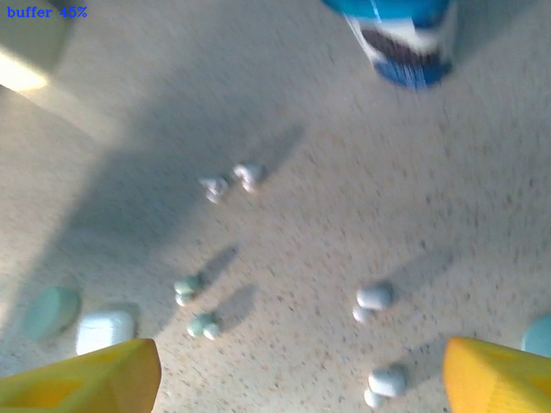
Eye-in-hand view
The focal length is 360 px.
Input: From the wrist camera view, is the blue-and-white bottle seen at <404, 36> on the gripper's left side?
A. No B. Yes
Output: A
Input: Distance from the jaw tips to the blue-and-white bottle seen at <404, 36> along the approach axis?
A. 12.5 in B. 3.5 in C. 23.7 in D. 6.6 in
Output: D
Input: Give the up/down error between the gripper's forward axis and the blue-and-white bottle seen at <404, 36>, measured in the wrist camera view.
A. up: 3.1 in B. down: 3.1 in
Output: A
